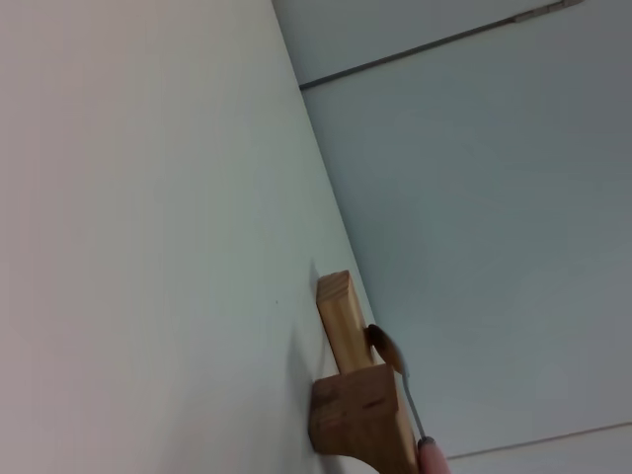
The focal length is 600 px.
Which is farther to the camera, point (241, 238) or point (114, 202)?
point (241, 238)

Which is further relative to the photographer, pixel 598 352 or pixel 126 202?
pixel 598 352

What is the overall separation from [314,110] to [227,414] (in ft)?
1.19

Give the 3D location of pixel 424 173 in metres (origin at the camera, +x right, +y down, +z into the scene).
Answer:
(0.092, -0.053, 0.481)

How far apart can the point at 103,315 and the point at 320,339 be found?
0.536ft

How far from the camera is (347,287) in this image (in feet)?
0.87

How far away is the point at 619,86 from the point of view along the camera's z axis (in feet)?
1.46

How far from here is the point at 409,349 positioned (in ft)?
1.82

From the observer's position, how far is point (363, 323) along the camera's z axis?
0.28 m

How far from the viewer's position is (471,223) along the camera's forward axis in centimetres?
49.7

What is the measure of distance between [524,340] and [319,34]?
12.59 inches

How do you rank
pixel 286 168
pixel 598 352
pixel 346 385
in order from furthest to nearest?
pixel 598 352 > pixel 286 168 > pixel 346 385

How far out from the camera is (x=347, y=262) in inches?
17.56

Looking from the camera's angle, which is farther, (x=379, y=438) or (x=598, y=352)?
(x=598, y=352)

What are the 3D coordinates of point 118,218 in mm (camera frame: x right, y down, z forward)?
(-34, -4, 108)

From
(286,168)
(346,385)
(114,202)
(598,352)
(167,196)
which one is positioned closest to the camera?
(114,202)

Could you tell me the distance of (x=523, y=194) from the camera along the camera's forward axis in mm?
483

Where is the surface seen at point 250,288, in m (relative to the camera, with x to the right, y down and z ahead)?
(-0.017, 0.014, 0.173)

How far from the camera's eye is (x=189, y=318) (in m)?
0.12

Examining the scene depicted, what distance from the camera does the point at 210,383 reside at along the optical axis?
0.13 metres

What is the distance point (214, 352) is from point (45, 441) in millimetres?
60

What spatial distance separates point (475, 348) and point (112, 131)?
488mm
